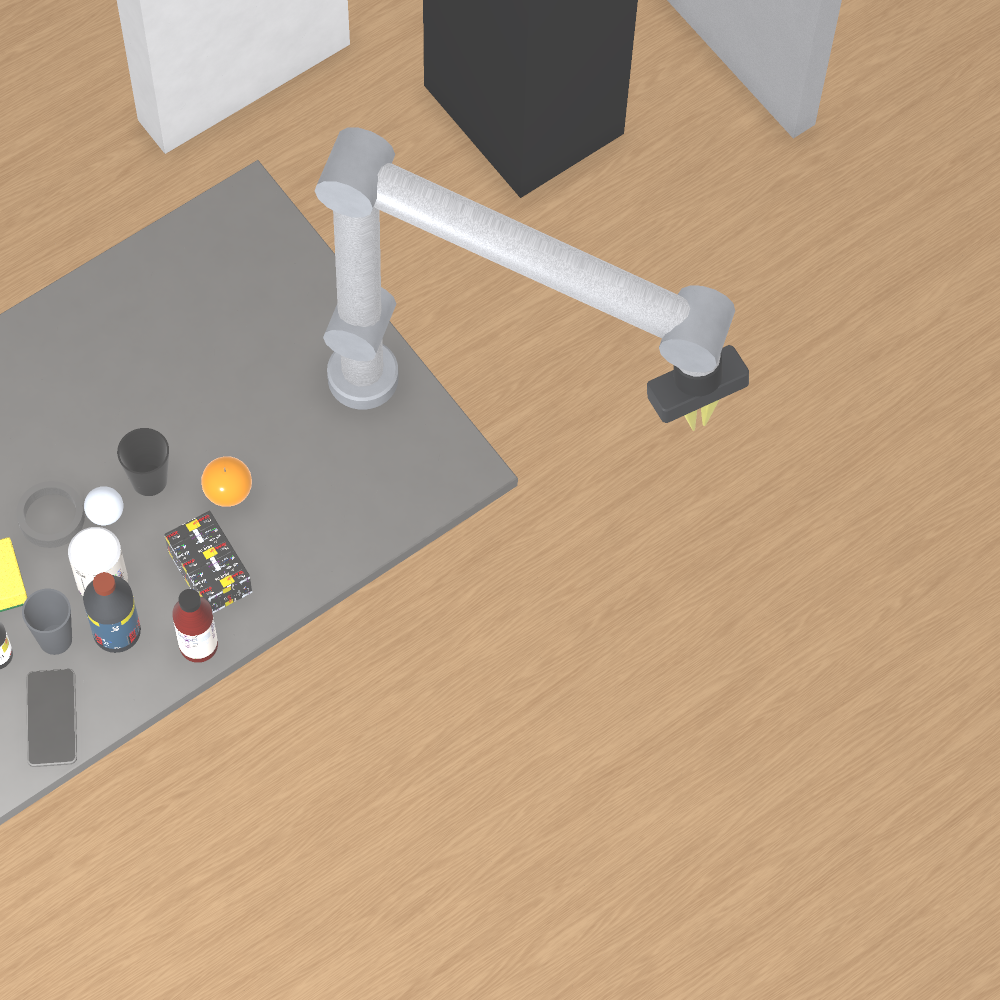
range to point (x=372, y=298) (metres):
3.97
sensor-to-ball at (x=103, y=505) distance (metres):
4.08
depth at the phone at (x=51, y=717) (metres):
3.99
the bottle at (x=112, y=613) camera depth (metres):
3.93
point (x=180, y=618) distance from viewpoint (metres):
3.92
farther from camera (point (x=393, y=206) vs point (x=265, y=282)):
point (x=265, y=282)
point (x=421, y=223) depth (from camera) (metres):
3.71
